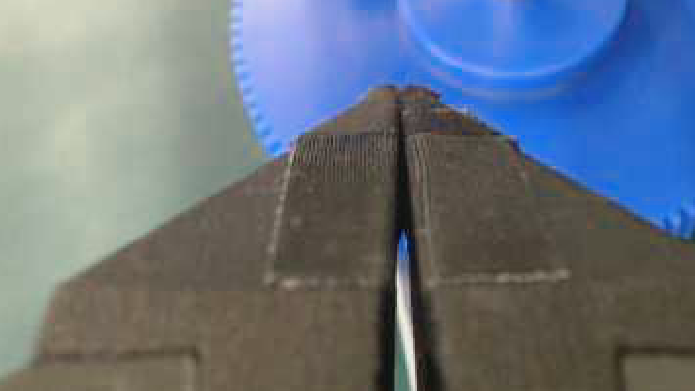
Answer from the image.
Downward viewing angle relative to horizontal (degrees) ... 63 degrees
